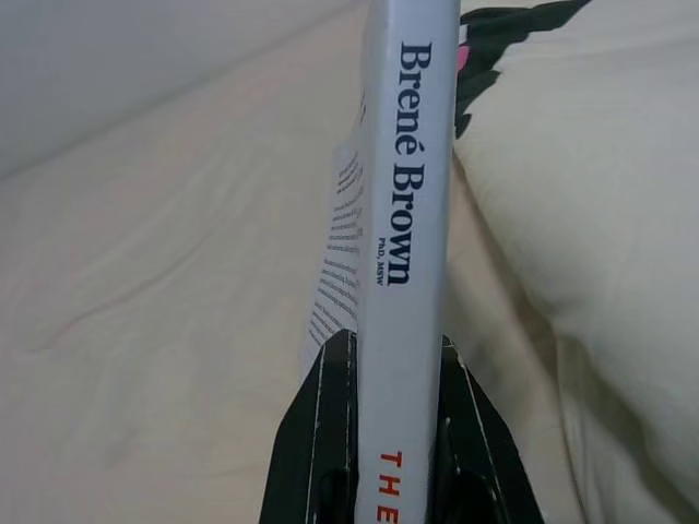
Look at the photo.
Query: How much is the distance from point column 525, row 199 to the thin white book near column 405, row 218?
A. 0.245 metres B. 0.630 metres C. 0.153 metres D. 0.393 metres
Result: C.
Query: Distance of the thin white book near column 405, row 218 from the lens?
A. 0.067 metres B. 0.114 metres
Result: A.
Query: Measure the straight-line distance from point column 374, row 385 to point column 416, row 80.
A. 0.189 metres B. 0.047 metres C. 0.378 metres D. 0.094 metres
Result: B.
Query: How far is point column 416, row 80 from where the picture was taken?
A. 0.041 metres B. 0.067 metres C. 0.109 metres D. 0.025 metres
Result: B.
Query: What depth does the camera see point column 304, row 476 at?
A. 0.032 metres B. 0.062 metres
Result: B.
Query: So which is further, point column 374, row 385 or point column 609, row 264?
A. point column 374, row 385 B. point column 609, row 264
Result: B.
Query: When you look at this photo, can you tell me which of the two, point column 628, row 346 or point column 413, row 272, is positioned farther away from the camera that took it?
A. point column 628, row 346 B. point column 413, row 272
Result: A.
